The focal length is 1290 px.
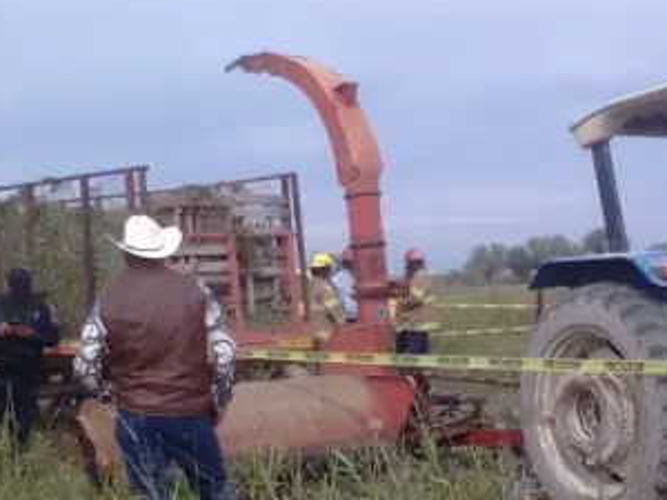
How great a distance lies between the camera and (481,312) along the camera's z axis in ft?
58.5

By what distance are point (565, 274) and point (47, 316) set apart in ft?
11.0

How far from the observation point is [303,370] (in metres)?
9.37

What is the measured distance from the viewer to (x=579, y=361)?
5.95 metres

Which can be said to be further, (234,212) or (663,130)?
(234,212)

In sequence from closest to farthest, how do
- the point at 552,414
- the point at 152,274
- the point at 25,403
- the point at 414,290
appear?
the point at 152,274
the point at 552,414
the point at 25,403
the point at 414,290

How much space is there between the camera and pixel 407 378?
278 inches

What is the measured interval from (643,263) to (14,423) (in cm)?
349

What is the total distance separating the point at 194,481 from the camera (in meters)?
5.24

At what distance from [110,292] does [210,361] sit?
49 centimetres

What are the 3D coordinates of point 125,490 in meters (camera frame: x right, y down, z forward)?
(-0.89, 1.03, 5.54)

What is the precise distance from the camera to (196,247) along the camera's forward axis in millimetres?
10220

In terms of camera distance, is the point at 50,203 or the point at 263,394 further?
the point at 50,203

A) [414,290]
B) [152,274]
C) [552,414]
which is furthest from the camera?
[414,290]

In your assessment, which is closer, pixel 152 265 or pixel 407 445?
pixel 152 265

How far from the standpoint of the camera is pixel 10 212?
428 inches

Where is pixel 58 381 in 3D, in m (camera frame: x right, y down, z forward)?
(-2.13, 1.02, 10.14)

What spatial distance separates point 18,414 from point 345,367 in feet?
6.57

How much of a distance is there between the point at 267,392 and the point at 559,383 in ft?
5.05

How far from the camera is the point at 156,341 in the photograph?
5.12 metres

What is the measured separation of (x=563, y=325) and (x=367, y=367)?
1.45m

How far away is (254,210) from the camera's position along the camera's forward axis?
1096cm

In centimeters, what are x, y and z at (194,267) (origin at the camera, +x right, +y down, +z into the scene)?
(-108, 14, 1016)
